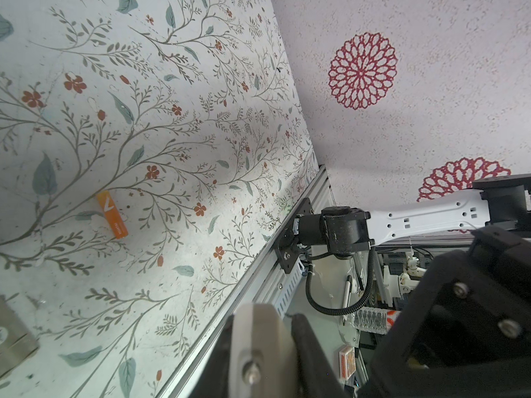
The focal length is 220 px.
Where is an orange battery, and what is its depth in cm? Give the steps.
Location: (112, 216)
Edges: (101, 192), (122, 237)
Size in the image = √((122 - 101)² + (237 - 192)²) = 50 px
Real size ≈ 4.3 cm
Depth = focal length × real size / size in the image = 220 × 4.3 / 50 = 18.9 cm
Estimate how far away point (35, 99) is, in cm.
17.8
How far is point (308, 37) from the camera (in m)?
0.622
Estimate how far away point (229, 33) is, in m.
0.409
